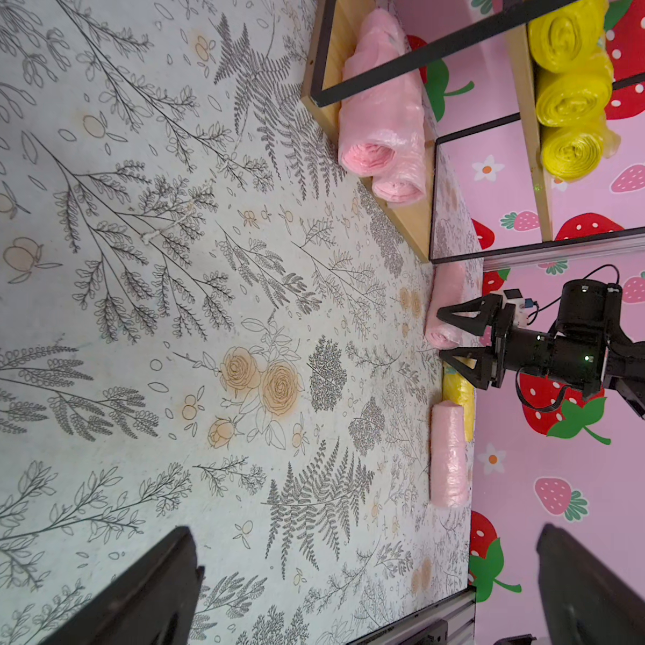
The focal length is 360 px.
Query: Is the separation between the yellow roll located at (x=575, y=95) and the tool tip below 17 centimetres? (yes/no)
Result: no
